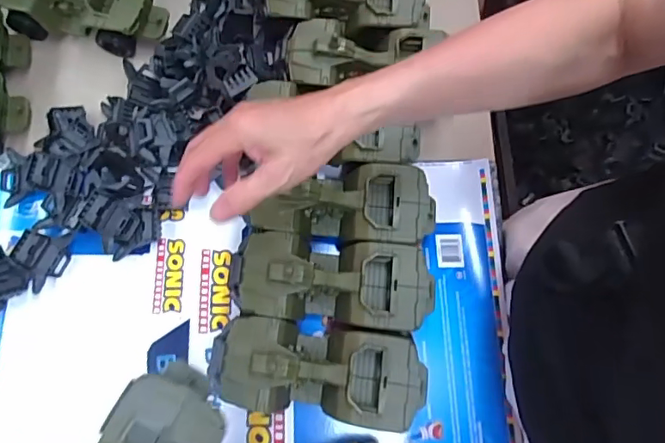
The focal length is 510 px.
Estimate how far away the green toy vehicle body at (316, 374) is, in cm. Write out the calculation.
Edge pixels: (210, 359), (427, 388)
Physical span ≈ 20.3 cm
Apparent span = √((427 - 210)² + (388 - 359)²) = 219 px
Distance = focal length · physical span / apparent span = 510 · 20.3 / 219 = 47.3 cm
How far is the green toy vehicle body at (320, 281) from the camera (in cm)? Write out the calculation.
Edge pixels: (230, 271), (434, 293)
Physical span ≈ 20.0 cm
Apparent span = √((434 - 230)² + (293 - 271)²) = 205 px
Distance = focal length · physical span / apparent span = 510 · 20.0 / 205 = 49.8 cm
